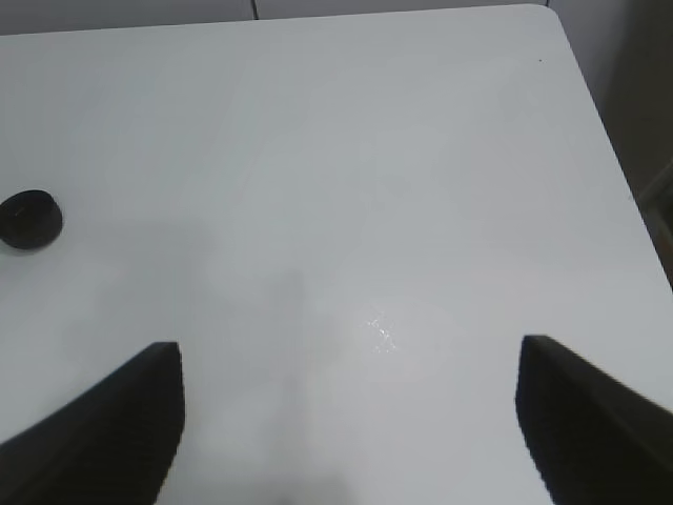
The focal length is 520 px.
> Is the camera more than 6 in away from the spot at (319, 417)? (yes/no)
Yes
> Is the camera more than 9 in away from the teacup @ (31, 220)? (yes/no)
Yes
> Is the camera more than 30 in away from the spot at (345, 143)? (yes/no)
No
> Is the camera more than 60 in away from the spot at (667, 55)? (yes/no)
No
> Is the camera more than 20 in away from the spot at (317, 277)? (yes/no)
No
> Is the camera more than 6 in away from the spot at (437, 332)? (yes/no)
Yes
